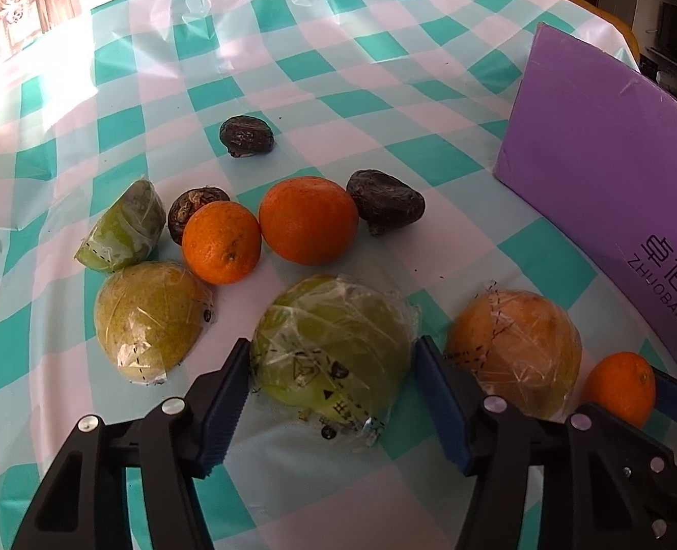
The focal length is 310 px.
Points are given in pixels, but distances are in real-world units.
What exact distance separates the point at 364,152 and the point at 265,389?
177mm

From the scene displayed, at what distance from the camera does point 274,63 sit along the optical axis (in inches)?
12.42

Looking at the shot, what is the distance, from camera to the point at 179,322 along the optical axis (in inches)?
4.60

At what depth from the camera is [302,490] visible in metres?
0.10

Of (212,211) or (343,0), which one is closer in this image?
(212,211)

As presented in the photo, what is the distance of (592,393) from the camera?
0.344 ft

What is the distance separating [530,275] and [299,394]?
13.6 cm

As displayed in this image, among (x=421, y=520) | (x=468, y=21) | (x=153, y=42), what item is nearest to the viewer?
(x=421, y=520)

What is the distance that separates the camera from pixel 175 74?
0.941 feet

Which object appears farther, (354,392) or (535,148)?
(535,148)

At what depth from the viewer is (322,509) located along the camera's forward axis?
9.0 centimetres

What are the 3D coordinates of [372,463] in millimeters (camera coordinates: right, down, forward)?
(13, 70, 101)

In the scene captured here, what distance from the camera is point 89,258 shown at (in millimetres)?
115

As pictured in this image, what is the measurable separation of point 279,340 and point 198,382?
0.03m

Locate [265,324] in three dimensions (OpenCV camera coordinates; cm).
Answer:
(-2.4, 1.6, 10.2)

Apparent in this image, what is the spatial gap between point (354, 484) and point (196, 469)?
6.1cm

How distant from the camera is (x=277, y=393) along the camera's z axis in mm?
95

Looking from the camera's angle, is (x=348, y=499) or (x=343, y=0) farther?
(x=343, y=0)

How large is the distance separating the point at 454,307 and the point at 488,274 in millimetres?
31

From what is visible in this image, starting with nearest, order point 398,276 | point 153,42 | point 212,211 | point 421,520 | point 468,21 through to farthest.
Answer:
point 421,520, point 212,211, point 398,276, point 153,42, point 468,21

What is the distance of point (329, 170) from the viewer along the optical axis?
20.1 cm

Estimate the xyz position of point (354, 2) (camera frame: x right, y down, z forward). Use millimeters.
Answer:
(25, -396, 328)

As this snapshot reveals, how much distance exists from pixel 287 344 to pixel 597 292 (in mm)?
181
